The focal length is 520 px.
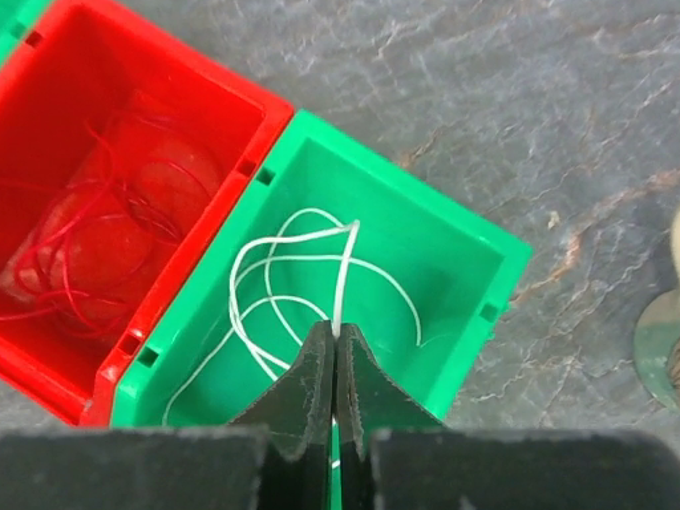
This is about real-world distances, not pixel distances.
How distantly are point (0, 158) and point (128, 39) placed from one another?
0.267 ft

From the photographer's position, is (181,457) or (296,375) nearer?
(181,457)

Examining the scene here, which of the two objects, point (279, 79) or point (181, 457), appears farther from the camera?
point (279, 79)

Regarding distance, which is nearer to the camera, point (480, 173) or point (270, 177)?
point (270, 177)

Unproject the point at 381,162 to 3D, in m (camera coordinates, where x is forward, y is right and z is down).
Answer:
(0.225, 0.018, -0.040)

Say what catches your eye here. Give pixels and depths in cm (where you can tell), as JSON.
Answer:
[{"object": "red cable", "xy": [109, 230]}, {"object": "red bin", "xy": [260, 120], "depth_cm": 23.6}]

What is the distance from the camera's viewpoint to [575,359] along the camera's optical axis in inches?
11.54

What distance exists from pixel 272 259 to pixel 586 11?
25.7 cm

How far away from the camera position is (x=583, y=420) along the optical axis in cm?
28.7

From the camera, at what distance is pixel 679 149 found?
0.32 metres

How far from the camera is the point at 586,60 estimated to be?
32.8cm

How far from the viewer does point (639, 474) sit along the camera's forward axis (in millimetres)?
32

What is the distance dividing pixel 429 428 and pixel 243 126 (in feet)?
0.68

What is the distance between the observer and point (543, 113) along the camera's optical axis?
0.32m

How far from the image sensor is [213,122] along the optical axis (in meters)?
0.27

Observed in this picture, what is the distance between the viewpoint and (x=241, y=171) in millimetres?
226

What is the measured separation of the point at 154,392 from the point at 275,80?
19.5 cm

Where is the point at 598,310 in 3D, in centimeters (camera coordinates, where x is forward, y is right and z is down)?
(29.9, 15.0, 3.2)
